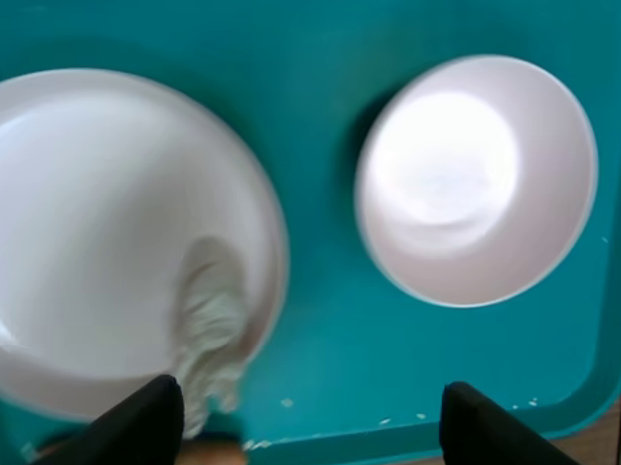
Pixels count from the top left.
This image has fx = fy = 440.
The side of the image the teal tray located at <295, 66> must move toward to reach the round white plate located at <77, 173> is the left.
Sliding the round white plate located at <77, 173> over to the teal tray located at <295, 66> would move it in the image in this vertical direction: up.
